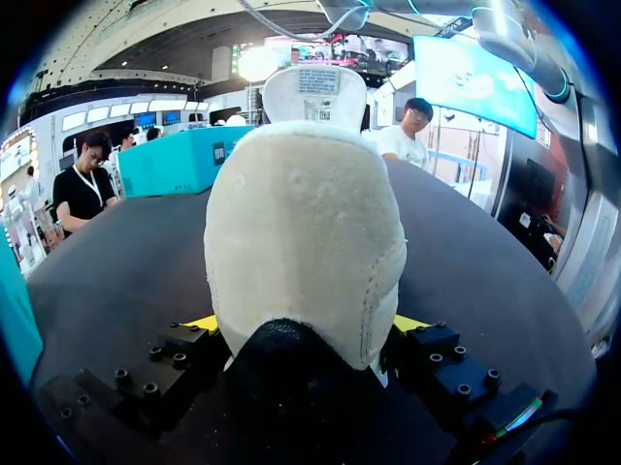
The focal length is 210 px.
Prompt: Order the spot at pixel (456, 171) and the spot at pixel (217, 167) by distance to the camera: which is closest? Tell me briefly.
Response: The spot at pixel (217, 167), I think.

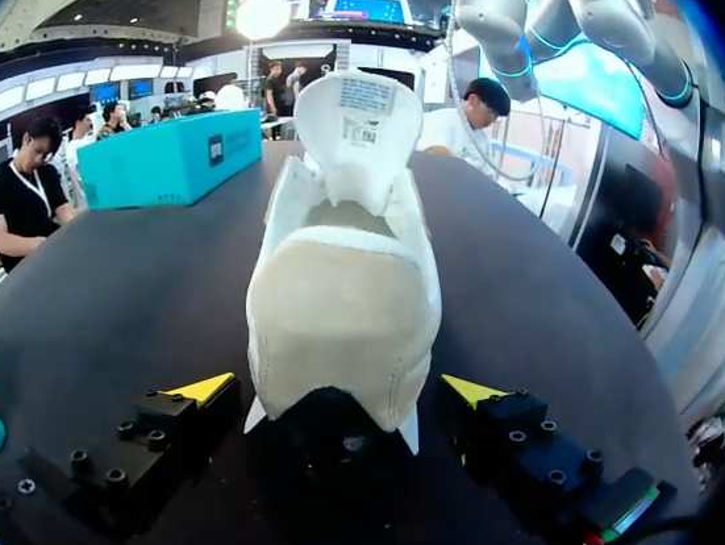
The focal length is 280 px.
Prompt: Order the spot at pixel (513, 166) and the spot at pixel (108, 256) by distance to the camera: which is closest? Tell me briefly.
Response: The spot at pixel (108, 256), I think.

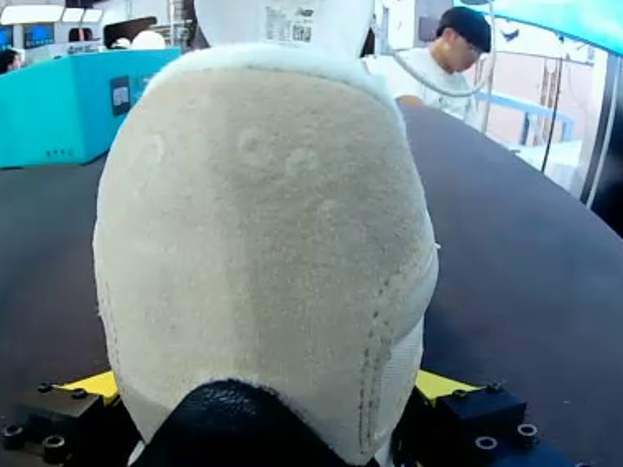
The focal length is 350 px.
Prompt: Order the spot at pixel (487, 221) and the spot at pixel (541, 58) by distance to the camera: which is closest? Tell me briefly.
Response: The spot at pixel (487, 221), I think.

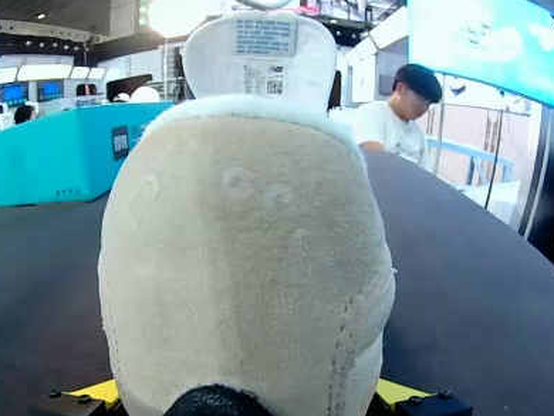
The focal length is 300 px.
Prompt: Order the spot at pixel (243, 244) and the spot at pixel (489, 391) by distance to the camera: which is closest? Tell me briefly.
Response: The spot at pixel (243, 244), I think.

